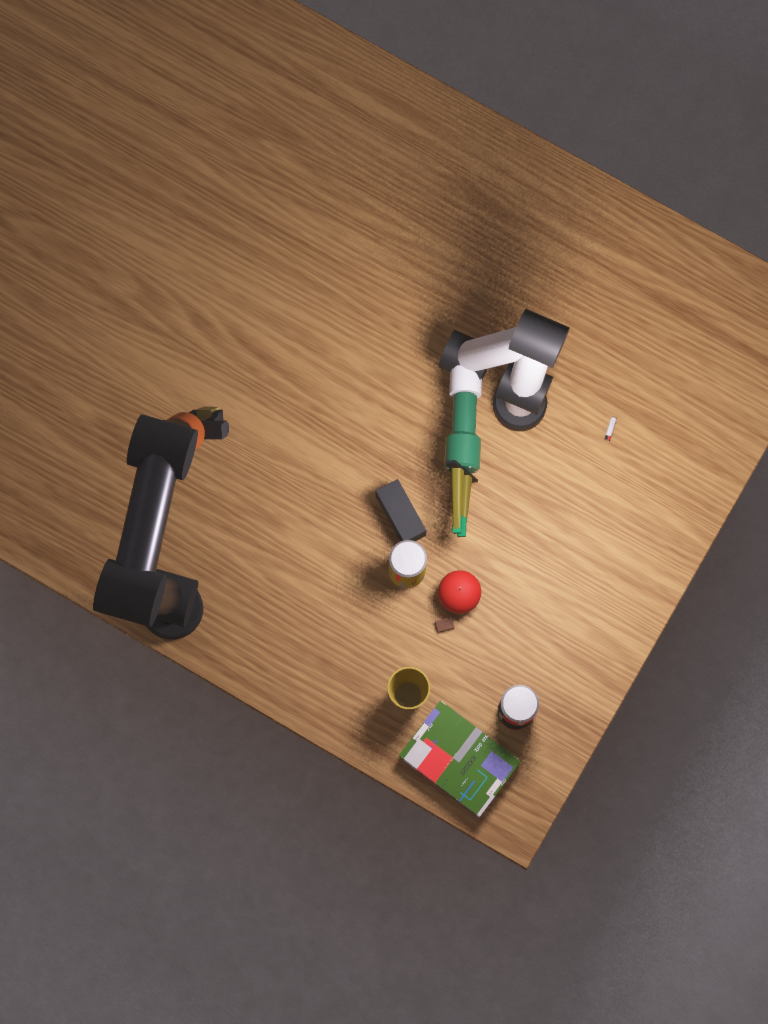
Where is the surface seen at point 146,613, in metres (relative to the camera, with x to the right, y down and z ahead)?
(-0.363, 0.155, 3.574)

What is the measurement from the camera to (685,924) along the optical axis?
4731 mm

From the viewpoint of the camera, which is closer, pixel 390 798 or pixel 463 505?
pixel 463 505

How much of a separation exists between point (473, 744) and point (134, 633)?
2.081ft

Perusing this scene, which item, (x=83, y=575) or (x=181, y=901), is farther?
(x=181, y=901)

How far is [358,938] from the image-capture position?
4.72 m

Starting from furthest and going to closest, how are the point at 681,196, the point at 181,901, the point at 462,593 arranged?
1. the point at 681,196
2. the point at 181,901
3. the point at 462,593

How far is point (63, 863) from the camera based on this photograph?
4750 millimetres

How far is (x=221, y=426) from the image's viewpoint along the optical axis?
379.4 centimetres

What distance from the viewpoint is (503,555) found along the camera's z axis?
4.19m

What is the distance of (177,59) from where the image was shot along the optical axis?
14.351 ft

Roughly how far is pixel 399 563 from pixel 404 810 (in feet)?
2.90

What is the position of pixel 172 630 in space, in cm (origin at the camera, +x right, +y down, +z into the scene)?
(-37.3, 20.9, 412.4)

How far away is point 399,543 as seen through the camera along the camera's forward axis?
407.0 centimetres

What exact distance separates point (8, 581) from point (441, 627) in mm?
1138

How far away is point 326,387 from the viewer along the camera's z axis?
424.9 cm

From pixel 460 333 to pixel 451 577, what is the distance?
0.44m
